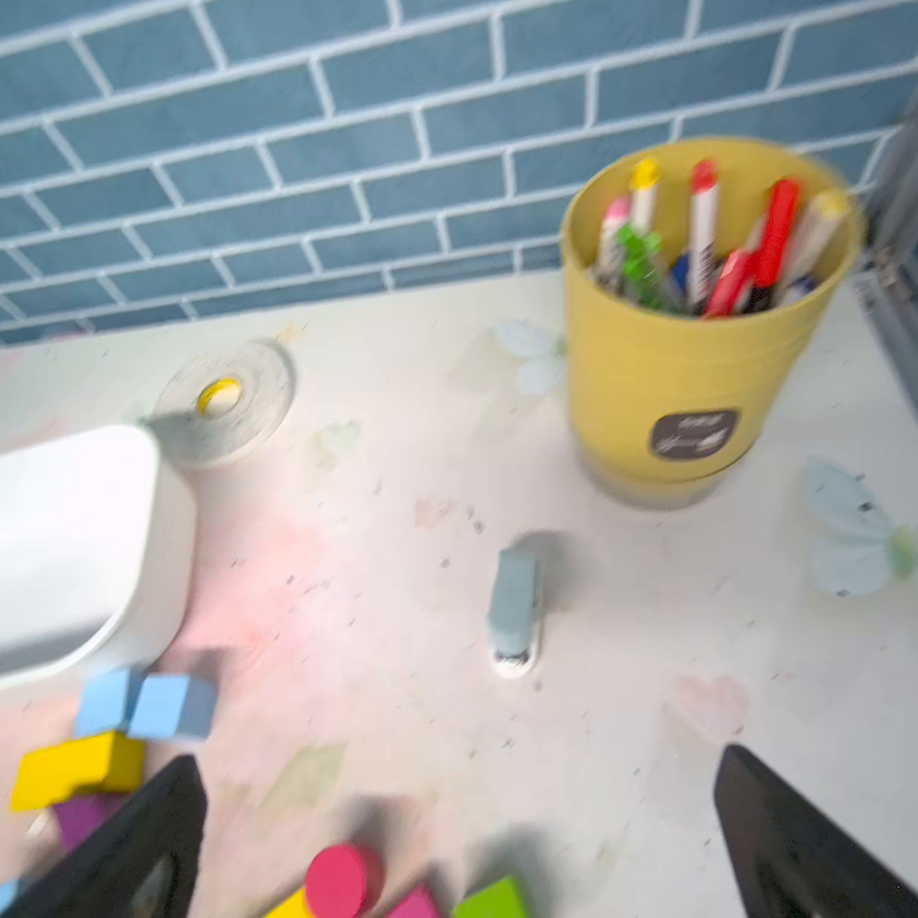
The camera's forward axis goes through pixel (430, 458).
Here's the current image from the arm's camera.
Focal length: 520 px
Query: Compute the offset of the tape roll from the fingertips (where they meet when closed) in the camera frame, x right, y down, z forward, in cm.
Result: (-19.8, -10.8, 35.9)
